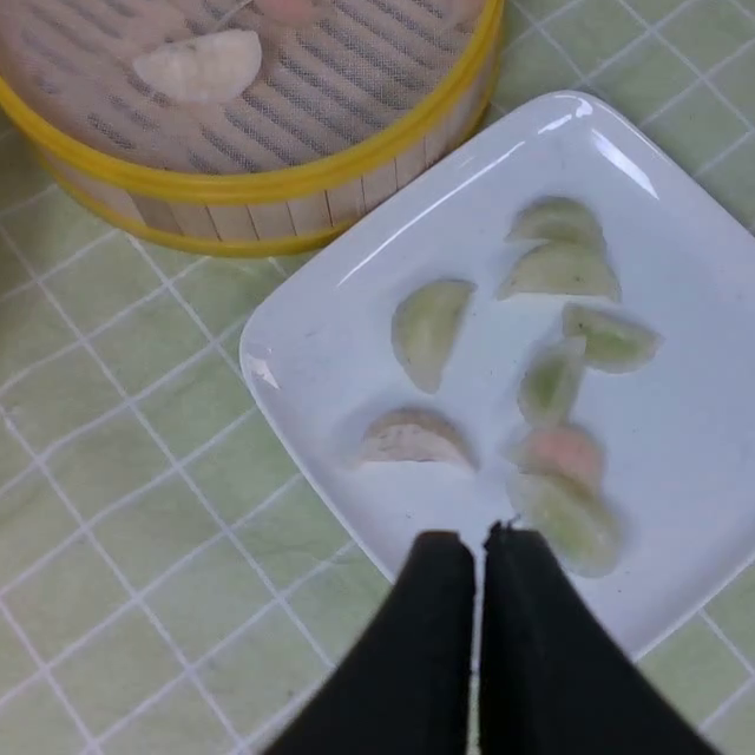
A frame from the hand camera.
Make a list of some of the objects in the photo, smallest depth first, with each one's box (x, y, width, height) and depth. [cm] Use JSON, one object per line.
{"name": "white dumpling", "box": [507, 473, 114, 105], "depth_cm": 45.9}
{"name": "white dumpling", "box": [359, 408, 115, 63], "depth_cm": 47.7}
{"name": "white dumpling", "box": [508, 425, 96, 72], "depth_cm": 48.3}
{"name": "white dumpling", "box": [392, 280, 82, 114], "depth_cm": 49.1}
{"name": "white dumpling", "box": [518, 339, 66, 87], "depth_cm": 49.7}
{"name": "white dumpling", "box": [498, 242, 123, 60], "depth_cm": 50.0}
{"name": "white dumpling", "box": [132, 29, 131, 74], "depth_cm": 50.3}
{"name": "white dumpling", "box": [562, 303, 99, 71], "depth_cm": 50.7}
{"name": "white dumpling", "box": [507, 197, 97, 52], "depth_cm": 51.3}

